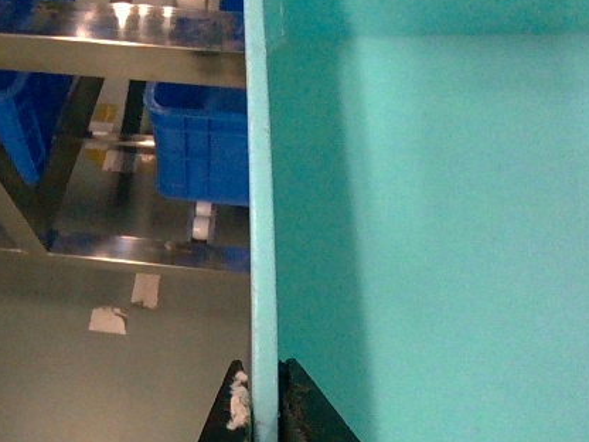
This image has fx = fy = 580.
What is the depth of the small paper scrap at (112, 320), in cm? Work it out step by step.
Actual size ≈ 7.0 cm
Edges: (91, 318), (125, 322)
Size in pixels = √((125 − 91)² + (322 − 318)²) = 34 px
Depth = focal length × actual size / size in pixels = 580 × 7.0 / 34 = 119.4 cm
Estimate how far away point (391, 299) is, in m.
0.193
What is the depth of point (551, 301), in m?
0.193
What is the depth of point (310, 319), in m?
0.191
